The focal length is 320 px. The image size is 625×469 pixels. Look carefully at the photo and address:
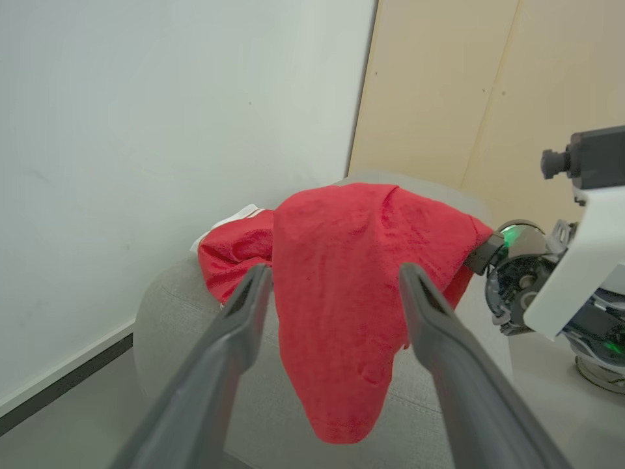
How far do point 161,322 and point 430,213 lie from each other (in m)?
0.405

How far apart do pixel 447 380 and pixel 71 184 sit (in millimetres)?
658

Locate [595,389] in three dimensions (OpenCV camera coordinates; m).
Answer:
(0.774, 0.425, 0.781)

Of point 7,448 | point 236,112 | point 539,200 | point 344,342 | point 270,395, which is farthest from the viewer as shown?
point 539,200

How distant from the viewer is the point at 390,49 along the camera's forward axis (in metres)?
1.360

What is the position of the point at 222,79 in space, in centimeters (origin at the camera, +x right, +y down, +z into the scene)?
(-21.4, -37.0, 77.4)

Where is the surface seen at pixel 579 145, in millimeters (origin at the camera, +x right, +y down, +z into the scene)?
(150, -50, 168)

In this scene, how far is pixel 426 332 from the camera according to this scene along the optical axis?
0.259 ft

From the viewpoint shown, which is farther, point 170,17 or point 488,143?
point 488,143

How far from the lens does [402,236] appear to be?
0.213 m

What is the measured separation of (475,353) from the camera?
6.7 centimetres

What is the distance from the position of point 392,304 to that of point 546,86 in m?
1.469

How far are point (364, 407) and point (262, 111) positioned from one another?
34.75 inches

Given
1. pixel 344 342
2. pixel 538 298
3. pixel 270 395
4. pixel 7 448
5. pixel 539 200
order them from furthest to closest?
pixel 539 200 > pixel 7 448 > pixel 270 395 > pixel 344 342 > pixel 538 298

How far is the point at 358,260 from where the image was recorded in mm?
220

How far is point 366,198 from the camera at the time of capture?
236 mm

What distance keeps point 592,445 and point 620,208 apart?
2.764ft

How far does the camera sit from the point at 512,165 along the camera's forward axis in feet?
4.400

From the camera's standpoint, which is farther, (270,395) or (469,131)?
(469,131)

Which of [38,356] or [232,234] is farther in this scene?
[38,356]

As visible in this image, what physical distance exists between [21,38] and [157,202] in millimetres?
351

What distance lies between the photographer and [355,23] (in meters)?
1.299

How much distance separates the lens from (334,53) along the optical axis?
3.999 ft
